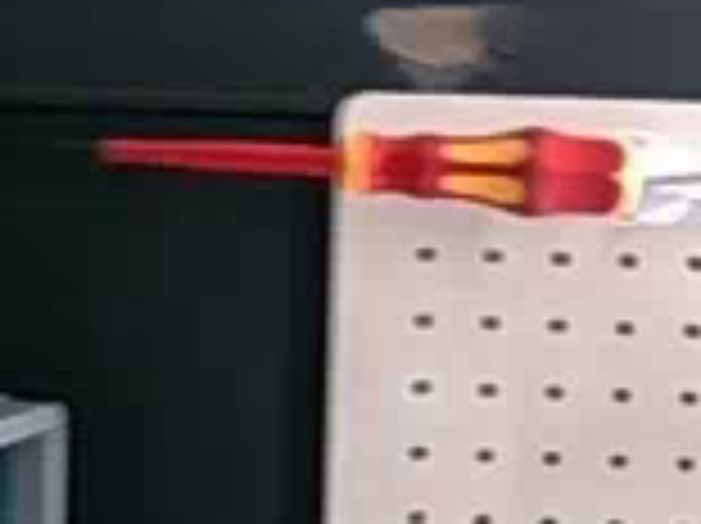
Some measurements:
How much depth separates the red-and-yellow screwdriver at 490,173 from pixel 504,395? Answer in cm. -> 9.2 cm
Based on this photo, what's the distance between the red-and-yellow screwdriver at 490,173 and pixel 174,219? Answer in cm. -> 19.2 cm
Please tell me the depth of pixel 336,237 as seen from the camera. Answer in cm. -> 43.1 cm
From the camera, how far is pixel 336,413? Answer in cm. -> 43.0 cm
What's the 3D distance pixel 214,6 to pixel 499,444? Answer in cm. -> 24.7 cm
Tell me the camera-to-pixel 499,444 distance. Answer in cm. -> 42.3 cm
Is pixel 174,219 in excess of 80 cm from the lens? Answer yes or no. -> No
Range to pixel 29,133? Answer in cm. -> 48.1 cm
